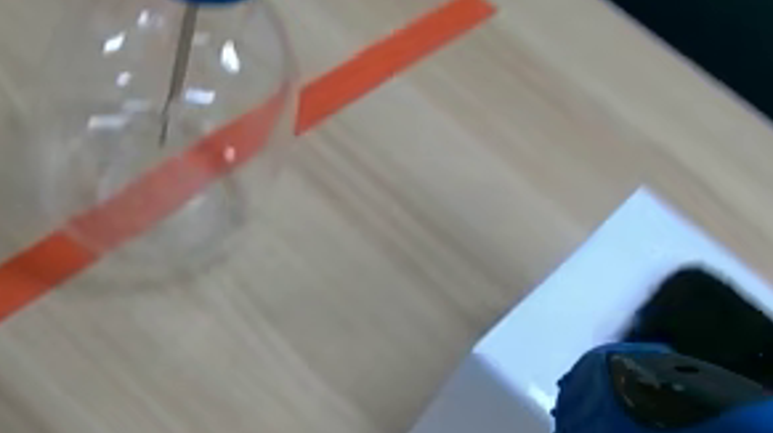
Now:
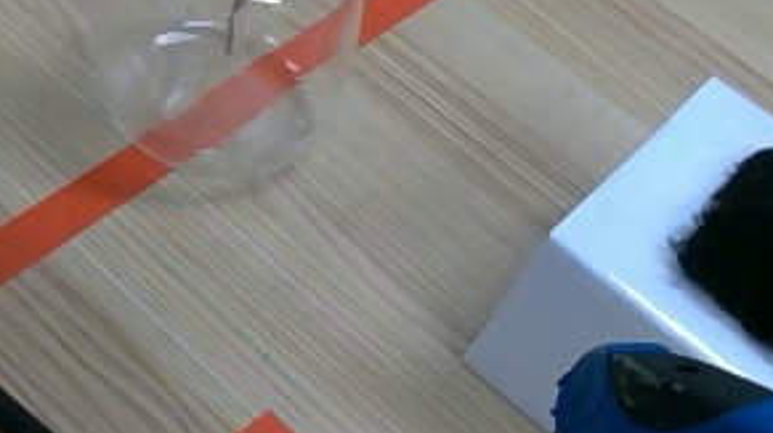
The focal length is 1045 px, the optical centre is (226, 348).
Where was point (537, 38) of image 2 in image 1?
[475, 131]
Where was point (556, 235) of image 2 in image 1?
[479, 349]
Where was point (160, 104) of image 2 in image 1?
[92, 188]
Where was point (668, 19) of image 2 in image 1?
[604, 117]
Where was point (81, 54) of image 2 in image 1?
[15, 133]
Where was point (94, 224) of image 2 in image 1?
[19, 311]
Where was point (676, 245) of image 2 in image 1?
hidden
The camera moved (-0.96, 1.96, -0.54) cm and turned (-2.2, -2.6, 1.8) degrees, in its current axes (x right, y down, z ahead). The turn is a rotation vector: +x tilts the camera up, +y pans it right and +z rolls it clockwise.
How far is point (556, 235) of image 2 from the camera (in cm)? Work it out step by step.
Match in image 1: (479, 349)
Lens distortion: small
Corrected for the turn = (479, 349) rotated by (2.2, 2.6, -1.8) degrees = (529, 300)
Parallax in y = 300 - 235 = 65 px
Pixels from centre = 300 - 348 = -48 px
Depth = (focal length × move down - pixels from centre × move ahead) / parallax = (1045 × 1.96 - (-48) × (-0.54)) / 65 = (2048.2 - 25.92) / 65 = 2022.28 / 65 = 31.1 cm
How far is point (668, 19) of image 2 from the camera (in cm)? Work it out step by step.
Match in image 1: (604, 117)
Lens distortion: small
Corrected for the turn = (604, 117) rotated by (2.2, 2.6, -1.8) degrees = (654, 57)
Parallax in y = 57 - 19 = 38 px
Pixels from centre = 57 - 348 = -291 px
Depth = (focal length × move down - pixels from centre × move ahead) / parallax = (1045 × 1.96 - (-291) × (-0.54)) / 38 = (2048.2 - 157.14) / 38 = 1891.06 / 38 = 49.8 cm
